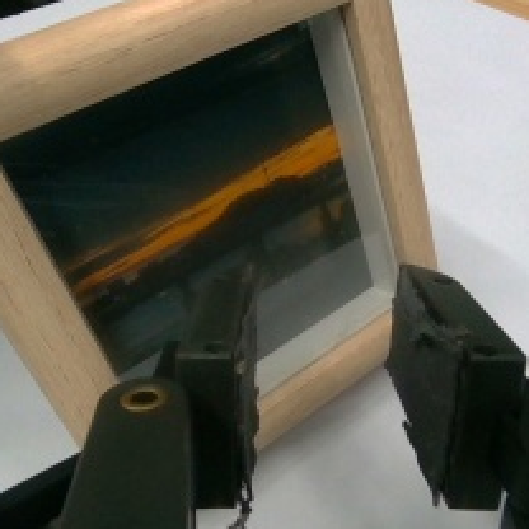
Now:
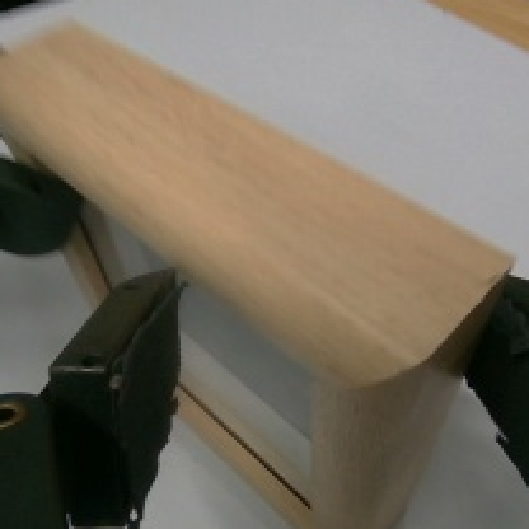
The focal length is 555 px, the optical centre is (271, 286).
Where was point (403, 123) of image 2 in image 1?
[434, 93]
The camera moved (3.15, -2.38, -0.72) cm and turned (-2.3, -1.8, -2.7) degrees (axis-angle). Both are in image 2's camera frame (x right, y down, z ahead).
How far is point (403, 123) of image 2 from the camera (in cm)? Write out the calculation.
Match in image 1: (434, 93)
Lens distortion: small
With the camera's turn undone = (434, 93) rotated by (2.3, 1.8, 2.7) degrees = (465, 74)
Disparity in x = 465 - 403 = 62 px
Pixels from centre = 465 - 271 = 194 px
Depth = (focal length × move right - pixels from centre × move ahead) / disparity = (555 × 3.15 - 194 × (-0.72)) / 62 = (1748.25 - (-139.68)) / 62 = 1887.93 / 62 = 30.5 cm
